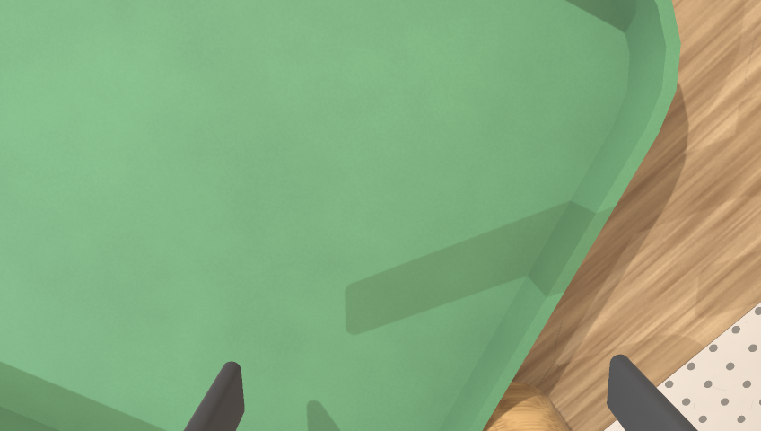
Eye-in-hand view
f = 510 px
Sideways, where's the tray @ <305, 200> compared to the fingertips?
Roughly 3.7 centimetres left for the tray.
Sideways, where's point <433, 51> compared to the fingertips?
Roughly 0.3 centimetres right for point <433, 51>.
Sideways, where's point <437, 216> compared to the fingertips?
Roughly 0.6 centimetres right for point <437, 216>.
